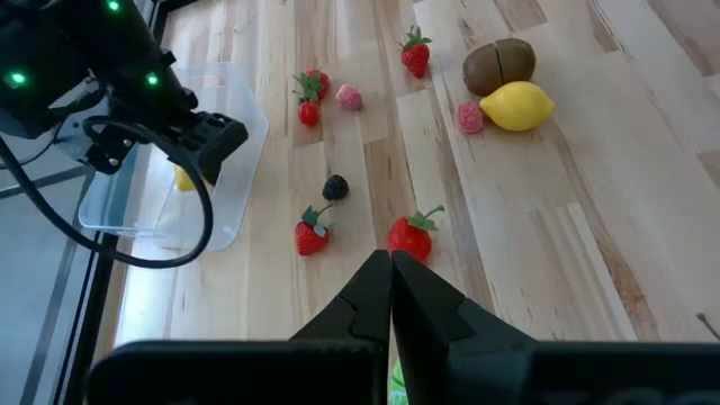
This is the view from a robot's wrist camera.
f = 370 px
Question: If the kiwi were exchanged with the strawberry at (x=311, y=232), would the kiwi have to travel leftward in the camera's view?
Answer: yes

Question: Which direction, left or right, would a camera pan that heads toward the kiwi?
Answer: right

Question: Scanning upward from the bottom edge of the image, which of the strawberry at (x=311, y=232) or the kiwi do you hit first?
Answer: the strawberry

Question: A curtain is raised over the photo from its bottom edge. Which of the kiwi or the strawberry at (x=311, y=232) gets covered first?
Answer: the strawberry

